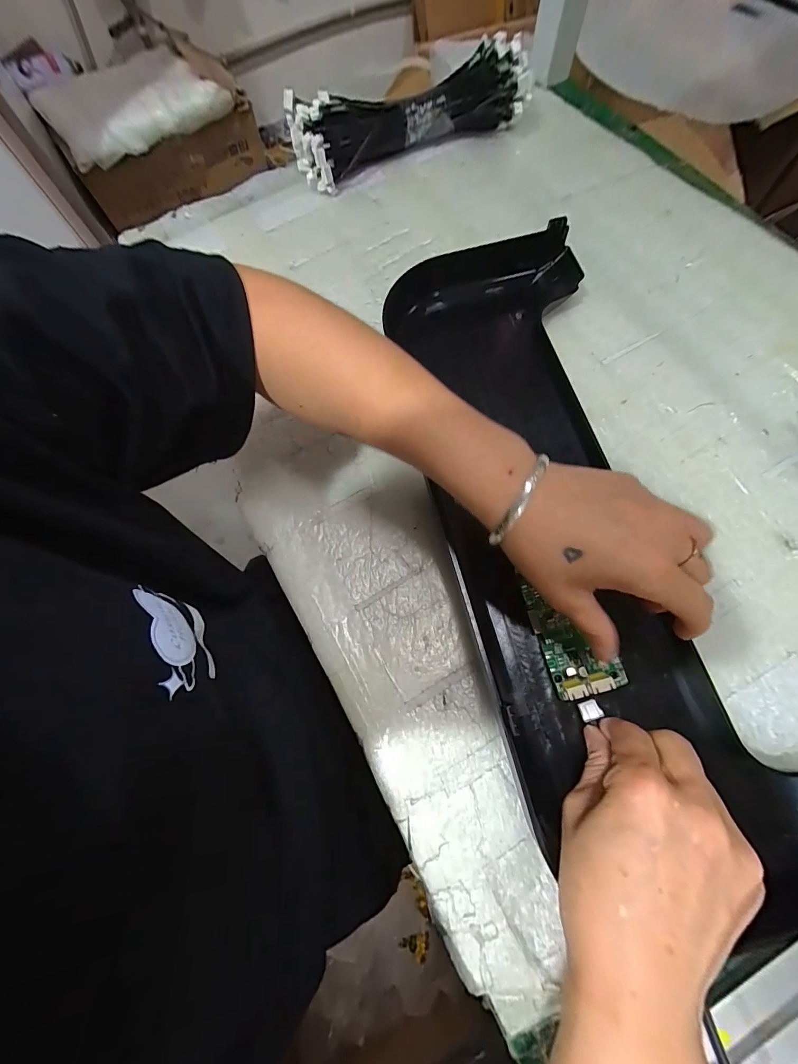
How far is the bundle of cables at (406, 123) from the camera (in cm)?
43.2
